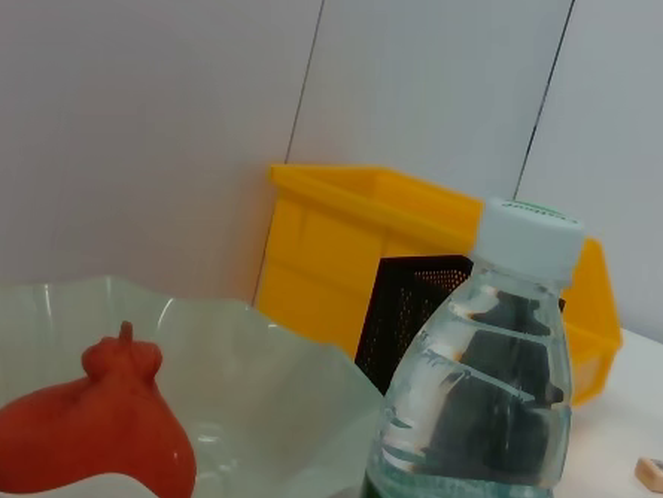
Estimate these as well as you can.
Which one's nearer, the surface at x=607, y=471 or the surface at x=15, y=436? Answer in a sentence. Pretty sure it's the surface at x=15, y=436.
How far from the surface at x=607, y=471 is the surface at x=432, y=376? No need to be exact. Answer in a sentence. It comes to 0.32 m.
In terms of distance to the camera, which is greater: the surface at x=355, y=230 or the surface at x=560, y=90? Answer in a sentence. That would be the surface at x=560, y=90.
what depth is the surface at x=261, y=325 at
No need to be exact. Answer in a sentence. The surface at x=261, y=325 sits about 0.50 m away.
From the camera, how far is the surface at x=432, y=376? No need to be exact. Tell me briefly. About 0.27 m from the camera.
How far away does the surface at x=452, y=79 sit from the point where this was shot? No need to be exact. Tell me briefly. 0.78 m, roughly.
